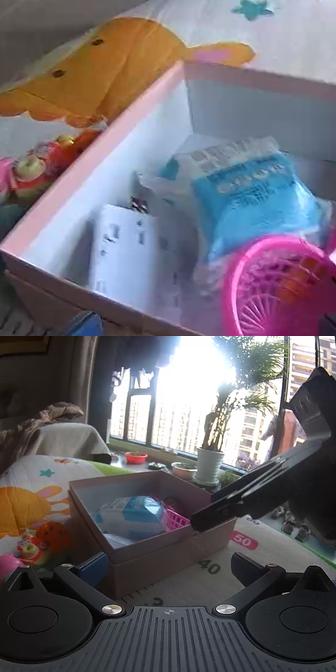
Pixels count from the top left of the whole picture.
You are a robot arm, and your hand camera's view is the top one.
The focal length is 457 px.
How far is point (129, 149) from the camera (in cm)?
28.5
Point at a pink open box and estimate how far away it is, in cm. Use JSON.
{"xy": [92, 159], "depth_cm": 25.3}
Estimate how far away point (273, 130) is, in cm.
31.5
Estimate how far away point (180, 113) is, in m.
0.329
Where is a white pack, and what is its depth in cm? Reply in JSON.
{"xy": [128, 257], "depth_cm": 24.0}
